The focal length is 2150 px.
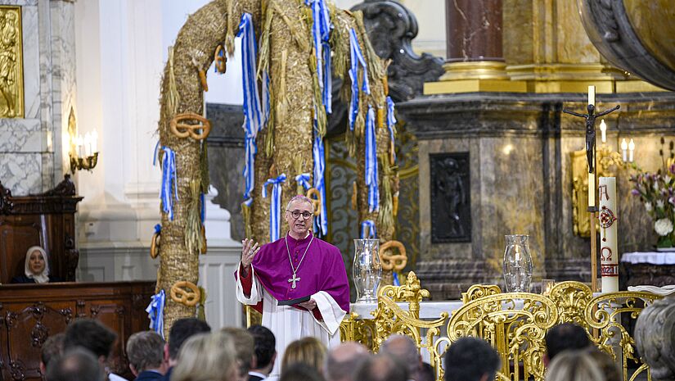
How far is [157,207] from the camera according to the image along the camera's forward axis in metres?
24.1

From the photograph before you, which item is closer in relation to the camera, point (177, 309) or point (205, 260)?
point (177, 309)

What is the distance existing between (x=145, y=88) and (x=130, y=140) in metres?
0.61

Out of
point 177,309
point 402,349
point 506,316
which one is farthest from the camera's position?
point 177,309

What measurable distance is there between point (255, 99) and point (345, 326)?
4741mm

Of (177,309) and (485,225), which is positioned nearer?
(177,309)

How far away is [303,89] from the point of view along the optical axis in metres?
17.7

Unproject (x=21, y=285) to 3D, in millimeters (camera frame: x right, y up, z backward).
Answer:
(-3035, -912, -20706)

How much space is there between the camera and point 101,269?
24014 mm

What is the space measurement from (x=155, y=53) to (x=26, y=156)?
2.34m

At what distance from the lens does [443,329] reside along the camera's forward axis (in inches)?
651

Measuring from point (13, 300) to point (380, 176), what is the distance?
411 centimetres

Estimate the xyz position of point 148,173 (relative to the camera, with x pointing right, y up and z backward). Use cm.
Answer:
(-214, 19, -2441)

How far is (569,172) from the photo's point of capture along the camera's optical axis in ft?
75.0

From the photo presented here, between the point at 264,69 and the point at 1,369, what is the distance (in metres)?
4.48

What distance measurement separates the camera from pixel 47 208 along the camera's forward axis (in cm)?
2253

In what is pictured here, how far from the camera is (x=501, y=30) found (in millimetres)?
23359

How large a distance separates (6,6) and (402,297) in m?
9.65

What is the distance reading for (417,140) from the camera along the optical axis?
23.2 meters

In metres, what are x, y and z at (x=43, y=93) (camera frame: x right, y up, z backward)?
(-3.16, 1.04, -23.21)

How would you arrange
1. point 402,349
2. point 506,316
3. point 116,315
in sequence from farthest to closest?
point 116,315, point 506,316, point 402,349

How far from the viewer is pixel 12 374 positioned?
2055 cm

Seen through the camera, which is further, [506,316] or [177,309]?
[177,309]
